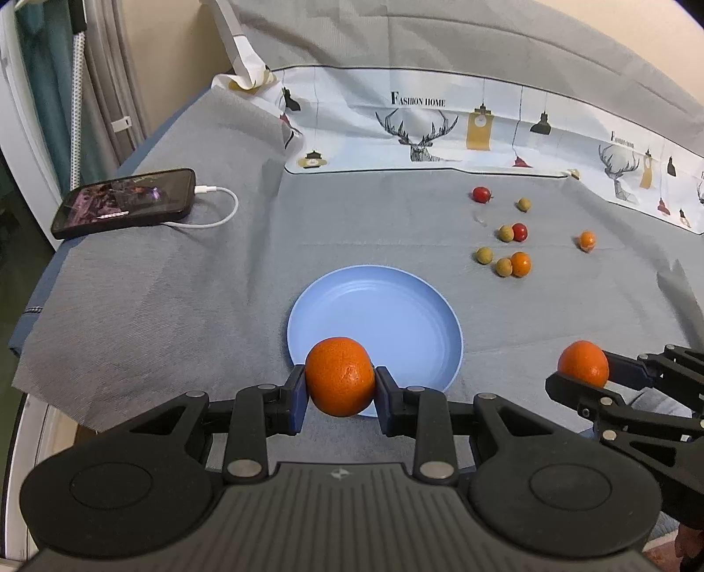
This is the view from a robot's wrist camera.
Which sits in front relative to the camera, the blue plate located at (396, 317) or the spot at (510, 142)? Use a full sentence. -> From the camera's viewpoint, the closer of the blue plate located at (396, 317) and the spot at (510, 142) is the blue plate located at (396, 317).
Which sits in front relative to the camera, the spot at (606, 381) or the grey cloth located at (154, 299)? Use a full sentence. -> From the camera's viewpoint, the closer of the spot at (606, 381) and the grey cloth located at (154, 299) is the spot at (606, 381).
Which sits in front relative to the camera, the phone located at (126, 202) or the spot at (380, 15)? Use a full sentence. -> From the camera's viewpoint, the closer of the phone located at (126, 202) and the spot at (380, 15) is the phone located at (126, 202).
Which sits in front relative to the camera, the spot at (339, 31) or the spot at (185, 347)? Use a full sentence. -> From the camera's viewpoint, the closer of the spot at (339, 31) and the spot at (185, 347) is the spot at (185, 347).
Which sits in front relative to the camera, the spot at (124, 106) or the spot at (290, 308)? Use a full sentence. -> From the camera's viewpoint, the closer of the spot at (124, 106) and the spot at (290, 308) is the spot at (290, 308).
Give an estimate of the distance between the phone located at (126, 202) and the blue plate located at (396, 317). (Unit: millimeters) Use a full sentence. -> In the real scene, the phone located at (126, 202) and the blue plate located at (396, 317) are separated by 328 mm, point to point.
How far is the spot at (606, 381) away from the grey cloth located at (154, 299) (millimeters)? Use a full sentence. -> The segment joining the spot at (606, 381) and the grey cloth located at (154, 299) has a length of 326 mm.
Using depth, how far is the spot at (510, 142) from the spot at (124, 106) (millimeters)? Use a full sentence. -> Measured in 3D, the distance from the spot at (510, 142) to the spot at (124, 106) is 932 mm.
